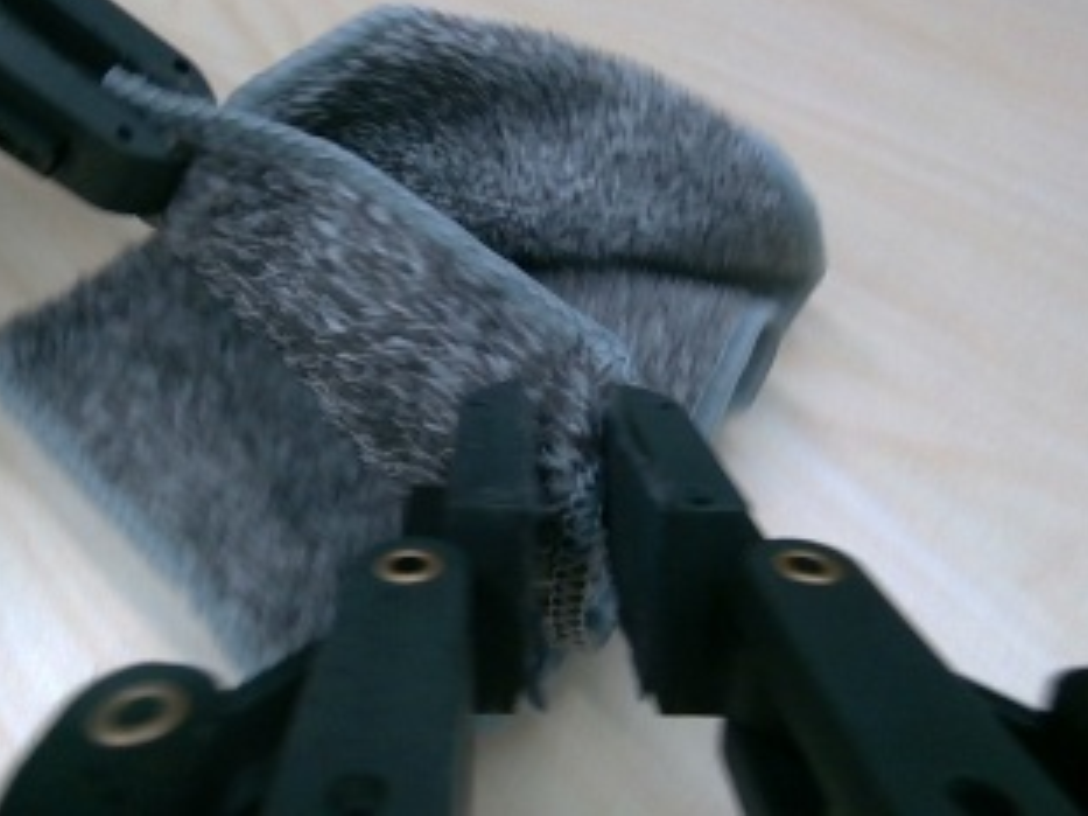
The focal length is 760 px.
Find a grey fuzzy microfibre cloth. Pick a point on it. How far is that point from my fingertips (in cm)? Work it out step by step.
Where the fingertips would meet: pixel (558, 453), depth: about 11.2 cm
Grey fuzzy microfibre cloth: pixel (502, 162), depth: about 15.3 cm
Ahead = object depth - fingertip depth = 15.3 - 11.2 = 4.1 cm
Right of the fingertips: about -0.8 cm
Down from the fingertips: about -5.5 cm
Distance = sqrt(ahead^2 + right^2 + down^2) = sqrt(4.1^2 + (-0.8)^2 + (-5.5)^2) = 6.9 cm
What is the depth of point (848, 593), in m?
0.066
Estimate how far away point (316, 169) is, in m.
0.117
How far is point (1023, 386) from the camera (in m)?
0.188
